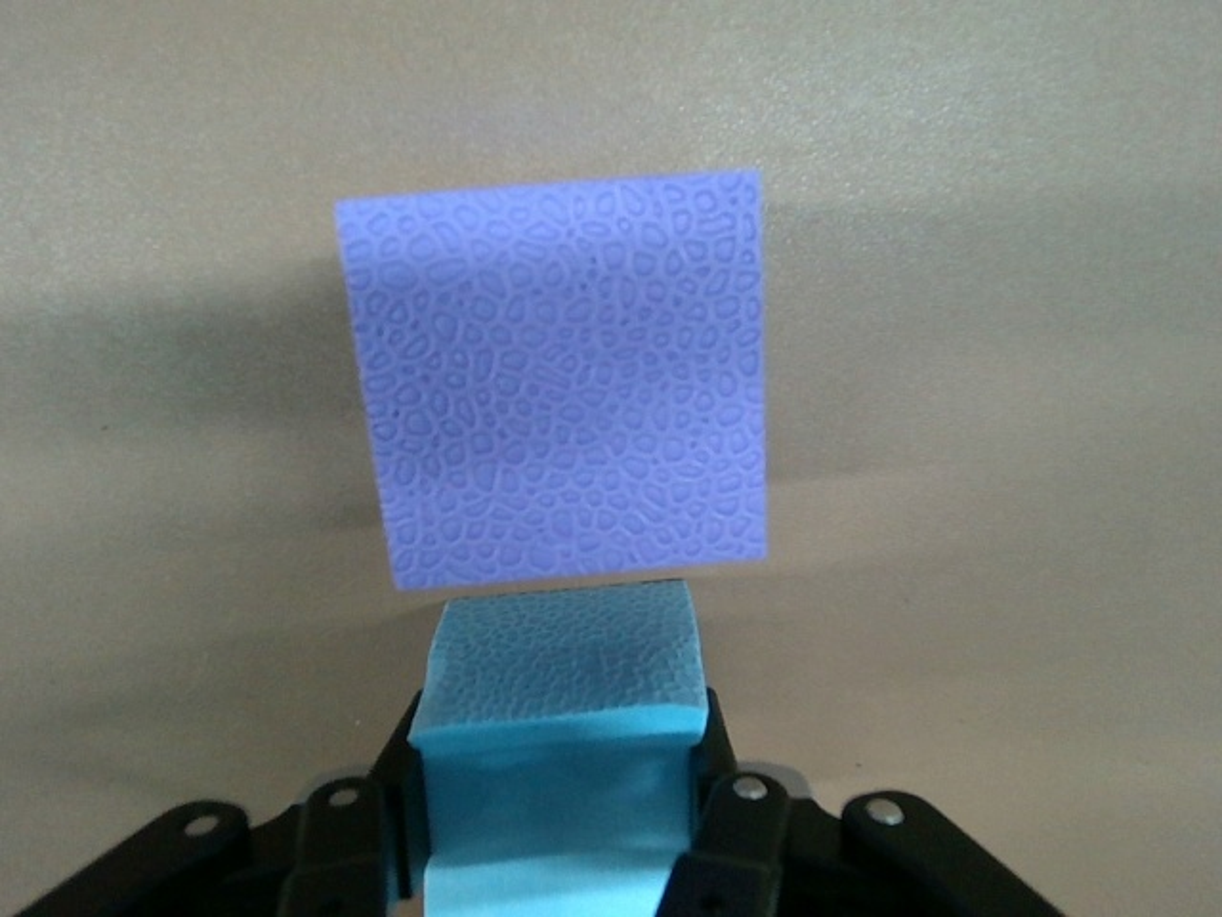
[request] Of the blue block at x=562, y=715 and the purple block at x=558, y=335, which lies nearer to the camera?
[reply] The nearer one is the purple block.
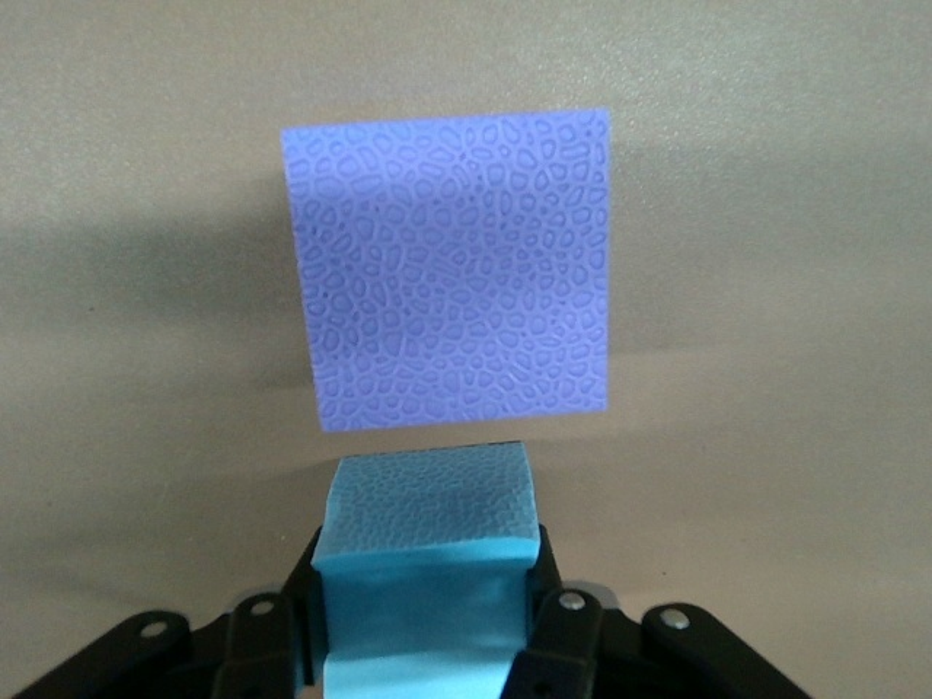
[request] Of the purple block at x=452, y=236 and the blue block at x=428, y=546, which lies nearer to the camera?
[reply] The nearer one is the purple block.
